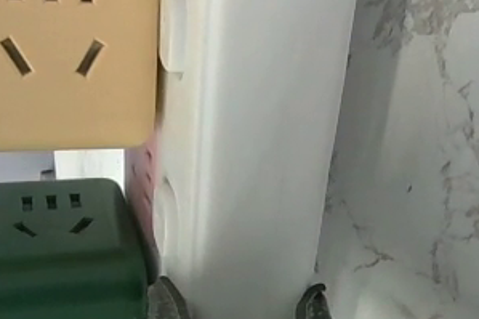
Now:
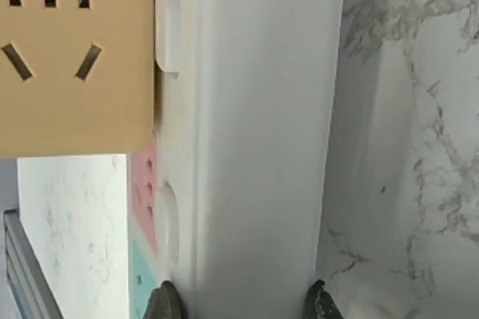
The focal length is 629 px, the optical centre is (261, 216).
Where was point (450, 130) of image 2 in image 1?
out of view
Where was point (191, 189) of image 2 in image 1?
moved
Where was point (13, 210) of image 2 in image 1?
[50, 171]
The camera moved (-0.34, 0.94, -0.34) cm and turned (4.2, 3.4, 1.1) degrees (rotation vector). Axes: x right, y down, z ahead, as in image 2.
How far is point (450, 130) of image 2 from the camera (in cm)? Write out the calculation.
Same point in image 1: out of view, so can't triangulate
Depth by eye ≈ 12.1 cm
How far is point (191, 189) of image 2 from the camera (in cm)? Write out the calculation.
Same point in image 1: it moved, so can't triangulate
Depth by eye ≈ 12.2 cm
